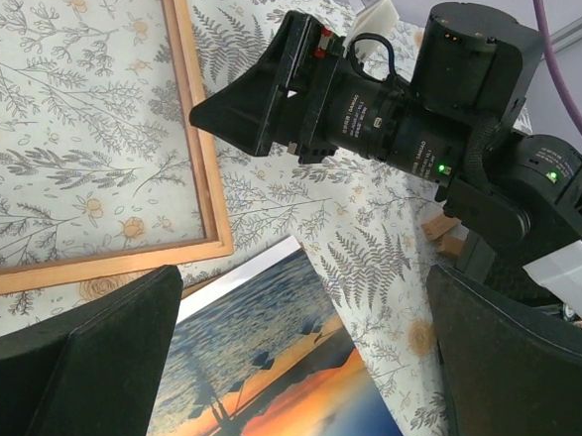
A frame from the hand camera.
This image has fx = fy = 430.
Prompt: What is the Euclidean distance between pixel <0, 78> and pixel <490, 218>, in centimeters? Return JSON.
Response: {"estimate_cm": 40.4}

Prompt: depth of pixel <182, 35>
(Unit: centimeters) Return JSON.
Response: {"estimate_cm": 45.0}

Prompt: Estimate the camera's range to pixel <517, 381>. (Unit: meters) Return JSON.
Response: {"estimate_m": 0.084}

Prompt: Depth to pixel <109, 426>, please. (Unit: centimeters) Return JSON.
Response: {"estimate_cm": 9.7}

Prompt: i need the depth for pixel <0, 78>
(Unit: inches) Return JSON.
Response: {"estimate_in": 14.5}

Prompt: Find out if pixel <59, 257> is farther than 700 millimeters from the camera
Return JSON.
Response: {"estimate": false}

